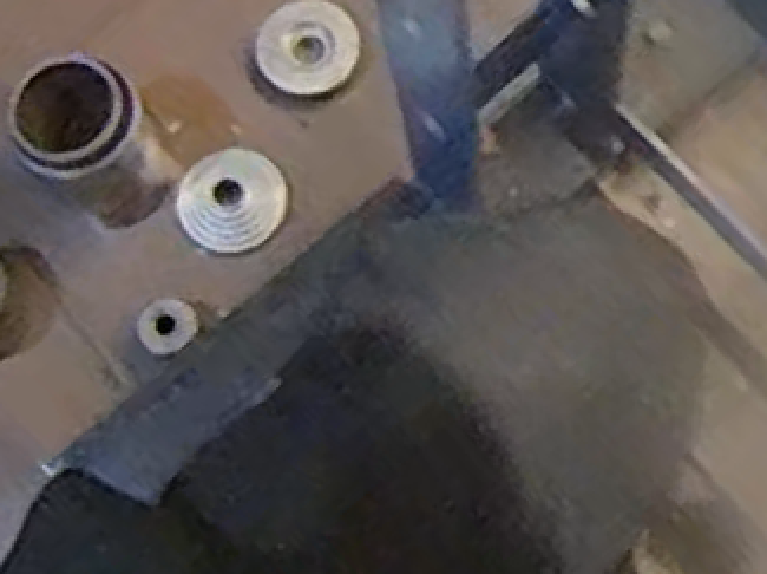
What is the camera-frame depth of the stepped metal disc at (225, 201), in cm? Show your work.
Opposite edges: (173, 200), (290, 200)
Actual size across the line of sight ≈ 8.2 cm
Size in pixels = 290 - 173 = 117 px
Focal length ≈ 1400 px
Distance = focal length · actual size / size in pixels = 1400 · 8.2 / 117 = 98.1 cm
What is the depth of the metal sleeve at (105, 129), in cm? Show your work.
Opposite edges: (18, 82), (170, 191)
Actual size across the line of sight ≈ 12.5 cm
Size in pixels = √((170 - 18)² + (191 - 82)²) = 187 px
Distance = focal length · actual size / size in pixels = 1400 · 12.5 / 187 = 93.6 cm
